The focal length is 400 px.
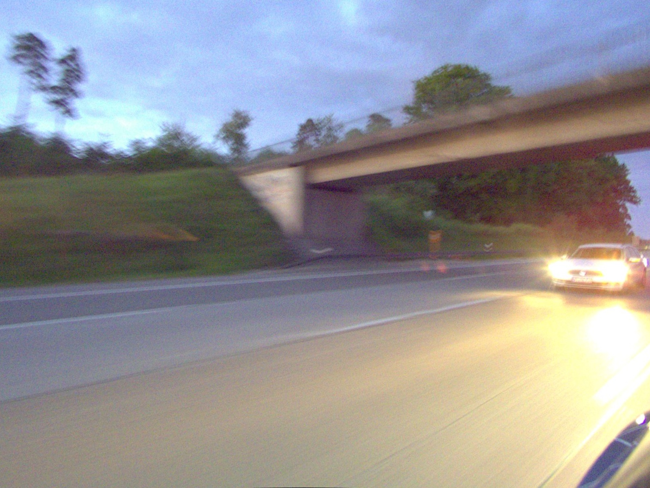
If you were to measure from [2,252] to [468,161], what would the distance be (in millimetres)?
19443

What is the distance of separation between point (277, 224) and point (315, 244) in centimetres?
250

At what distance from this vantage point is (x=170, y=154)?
4881 centimetres

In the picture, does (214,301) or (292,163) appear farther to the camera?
(292,163)

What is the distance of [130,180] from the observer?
2581 centimetres

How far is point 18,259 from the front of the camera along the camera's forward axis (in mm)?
14431

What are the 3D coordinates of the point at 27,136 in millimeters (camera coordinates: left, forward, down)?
(34190, 44359, -11889)

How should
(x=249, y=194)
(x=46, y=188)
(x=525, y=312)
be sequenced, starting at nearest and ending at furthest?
(x=525, y=312) < (x=46, y=188) < (x=249, y=194)

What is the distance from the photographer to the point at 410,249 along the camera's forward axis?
30.7 metres

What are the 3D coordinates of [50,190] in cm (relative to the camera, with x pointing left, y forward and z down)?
(1430, 2028, -270)

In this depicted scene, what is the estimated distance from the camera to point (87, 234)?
56.7 ft

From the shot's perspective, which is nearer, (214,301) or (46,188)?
(214,301)

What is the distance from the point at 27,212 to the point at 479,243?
129ft

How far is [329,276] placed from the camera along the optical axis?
1692 centimetres

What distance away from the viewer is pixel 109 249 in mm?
17498

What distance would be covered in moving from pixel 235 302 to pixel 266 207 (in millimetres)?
16361

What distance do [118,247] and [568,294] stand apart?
17.3 meters

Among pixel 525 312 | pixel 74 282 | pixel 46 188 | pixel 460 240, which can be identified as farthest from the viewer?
pixel 460 240

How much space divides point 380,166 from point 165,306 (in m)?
14.2

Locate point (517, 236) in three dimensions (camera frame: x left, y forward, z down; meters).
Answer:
(-24.48, 52.81, -0.87)

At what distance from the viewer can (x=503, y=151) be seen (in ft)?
54.2

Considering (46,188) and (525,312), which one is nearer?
(525,312)

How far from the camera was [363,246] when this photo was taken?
26.5 m
